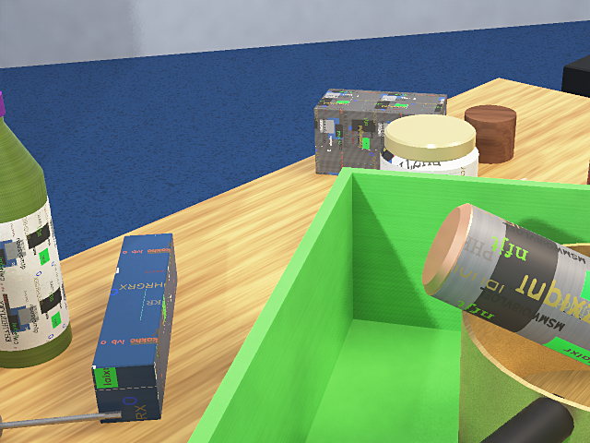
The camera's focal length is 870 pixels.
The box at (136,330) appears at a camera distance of 56.6 cm.
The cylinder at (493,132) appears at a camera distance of 88.3 cm.
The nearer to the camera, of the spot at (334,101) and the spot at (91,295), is the spot at (91,295).
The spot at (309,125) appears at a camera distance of 285.0 cm.
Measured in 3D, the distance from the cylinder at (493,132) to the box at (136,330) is 46.7 cm.
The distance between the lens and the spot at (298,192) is 85.4 cm.
